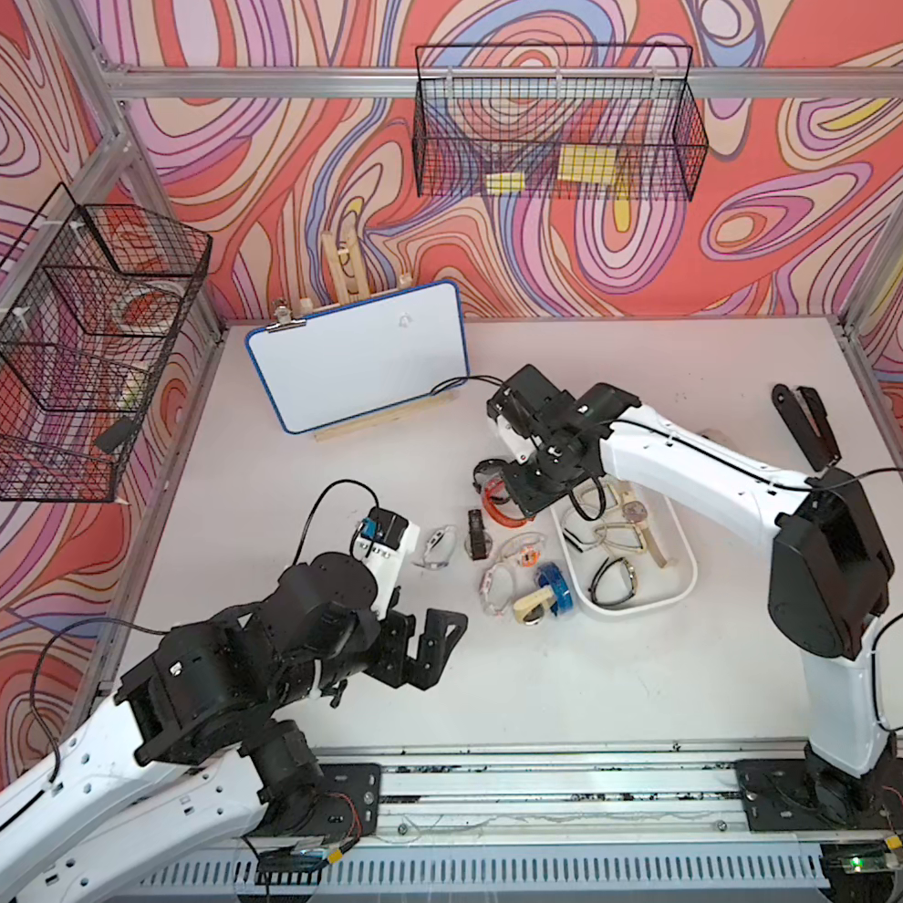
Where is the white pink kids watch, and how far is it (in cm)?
(494, 586), 90.5 cm
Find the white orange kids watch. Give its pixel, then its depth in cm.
(530, 556), 91.9 cm
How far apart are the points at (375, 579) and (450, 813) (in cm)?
38.8
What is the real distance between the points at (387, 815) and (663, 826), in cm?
30.8
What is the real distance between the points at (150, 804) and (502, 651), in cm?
42.6
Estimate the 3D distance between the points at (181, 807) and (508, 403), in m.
0.472
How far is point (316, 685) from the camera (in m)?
0.533
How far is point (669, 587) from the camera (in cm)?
91.0
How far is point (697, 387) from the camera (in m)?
1.124
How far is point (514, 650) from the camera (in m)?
0.866
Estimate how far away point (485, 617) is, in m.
0.887
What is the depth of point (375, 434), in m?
1.072
